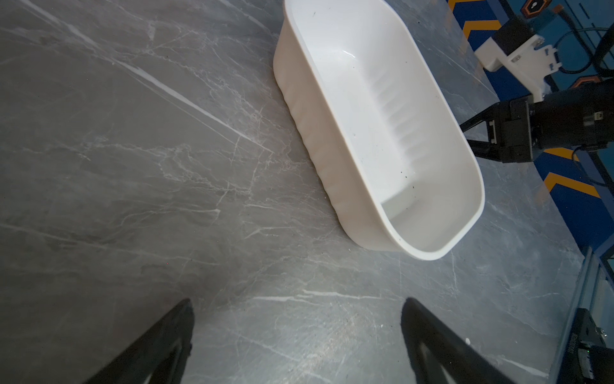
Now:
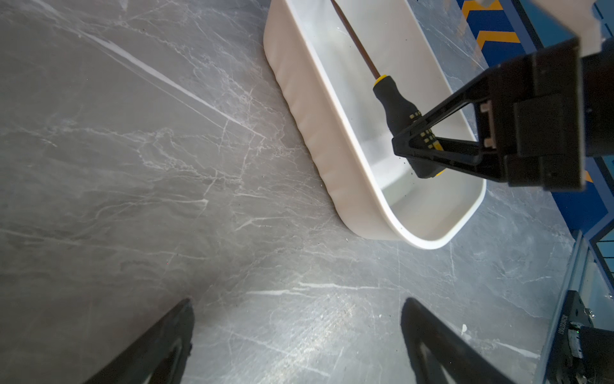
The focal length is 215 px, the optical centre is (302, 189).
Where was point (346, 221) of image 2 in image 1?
[349, 232]
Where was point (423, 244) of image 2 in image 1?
[422, 255]
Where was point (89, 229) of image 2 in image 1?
[115, 235]
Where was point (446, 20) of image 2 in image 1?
[447, 40]
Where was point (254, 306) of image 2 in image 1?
[261, 311]
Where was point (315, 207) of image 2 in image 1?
[319, 218]
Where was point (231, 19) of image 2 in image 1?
[244, 45]
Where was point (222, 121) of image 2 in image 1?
[234, 137]
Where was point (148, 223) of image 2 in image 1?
[166, 230]
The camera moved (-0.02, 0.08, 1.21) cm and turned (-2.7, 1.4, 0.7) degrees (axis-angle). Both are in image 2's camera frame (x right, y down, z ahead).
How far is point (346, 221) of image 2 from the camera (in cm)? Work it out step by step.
Same point in image 1: (349, 232)
Lens distortion: small
Without the rotation = (349, 232) rotated by (2.7, -1.4, -0.7) degrees = (344, 221)
Disparity in x = 344 - 346 = -2 px, too small to triangulate
Depth by eye: about 18.9 cm
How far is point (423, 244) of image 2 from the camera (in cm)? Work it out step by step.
Same point in image 1: (422, 255)
Lens distortion: small
Without the rotation = (422, 255) rotated by (2.7, -1.4, -0.7) degrees = (414, 242)
Disparity in x = 414 - 423 = -9 px, too small to triangulate
Depth by eye: about 14.4 cm
